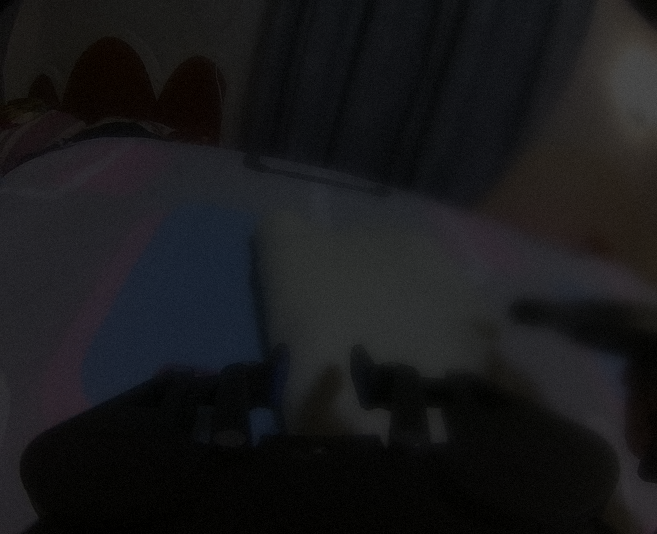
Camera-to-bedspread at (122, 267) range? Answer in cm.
21.8 centimeters
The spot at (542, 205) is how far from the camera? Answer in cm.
133.4 centimeters
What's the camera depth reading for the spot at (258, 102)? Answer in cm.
108.2 centimeters
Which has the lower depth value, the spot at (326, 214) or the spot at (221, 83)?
the spot at (326, 214)
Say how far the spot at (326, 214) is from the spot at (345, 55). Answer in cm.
98.9 centimeters
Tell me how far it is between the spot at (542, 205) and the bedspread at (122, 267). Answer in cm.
183.7 centimeters
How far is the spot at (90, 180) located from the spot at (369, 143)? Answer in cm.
115.1 centimeters
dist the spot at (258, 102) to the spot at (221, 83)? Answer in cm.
19.7 centimeters
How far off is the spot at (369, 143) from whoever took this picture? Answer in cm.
121.7 centimeters
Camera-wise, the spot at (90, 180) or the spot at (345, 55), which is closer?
the spot at (90, 180)
